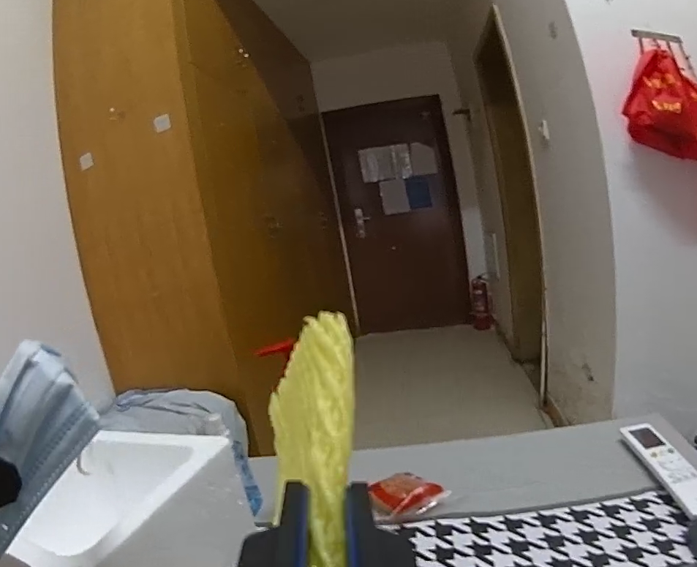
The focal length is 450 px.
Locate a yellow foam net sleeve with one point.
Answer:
(316, 410)

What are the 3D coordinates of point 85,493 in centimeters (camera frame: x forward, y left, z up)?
(33.5, 25.1, -18.7)

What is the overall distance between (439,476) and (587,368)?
127.1 cm

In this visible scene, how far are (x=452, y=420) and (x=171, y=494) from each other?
2.131 meters

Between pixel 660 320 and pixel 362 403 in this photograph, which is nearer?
pixel 660 320

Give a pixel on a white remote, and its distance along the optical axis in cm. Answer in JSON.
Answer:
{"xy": [672, 467], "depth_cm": 36.5}

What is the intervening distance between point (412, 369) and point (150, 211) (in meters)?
2.101

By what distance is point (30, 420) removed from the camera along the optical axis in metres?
0.139

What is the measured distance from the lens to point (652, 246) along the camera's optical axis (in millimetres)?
1140

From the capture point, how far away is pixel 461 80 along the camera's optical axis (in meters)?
3.279

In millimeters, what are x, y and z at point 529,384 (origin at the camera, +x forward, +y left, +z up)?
(2453, -1076, -556)

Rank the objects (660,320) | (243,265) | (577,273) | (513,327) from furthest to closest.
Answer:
1. (513,327)
2. (243,265)
3. (577,273)
4. (660,320)

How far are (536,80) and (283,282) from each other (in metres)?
1.500

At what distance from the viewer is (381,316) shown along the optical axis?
13.236ft

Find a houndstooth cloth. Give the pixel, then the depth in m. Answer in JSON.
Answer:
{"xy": [543, 562], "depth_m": 0.310}

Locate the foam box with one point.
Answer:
[126, 505]

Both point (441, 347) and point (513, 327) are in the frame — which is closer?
point (513, 327)

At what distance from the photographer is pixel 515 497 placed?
414 mm

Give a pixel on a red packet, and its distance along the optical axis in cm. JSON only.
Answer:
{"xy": [404, 493], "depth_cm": 42.3}

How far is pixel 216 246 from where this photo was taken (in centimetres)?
151.1

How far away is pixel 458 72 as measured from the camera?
338.0 centimetres

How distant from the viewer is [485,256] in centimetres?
372.9
